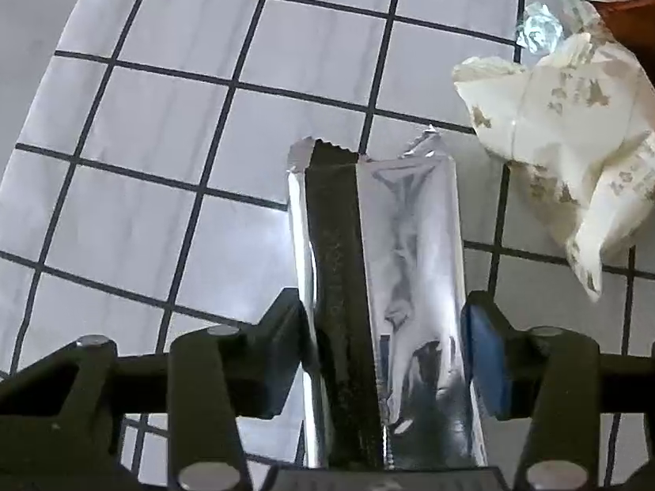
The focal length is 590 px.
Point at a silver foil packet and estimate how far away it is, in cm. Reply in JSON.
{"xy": [375, 228], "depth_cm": 13.4}
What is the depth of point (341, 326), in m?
0.13
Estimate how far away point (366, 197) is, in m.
0.14
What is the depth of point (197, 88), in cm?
19.4
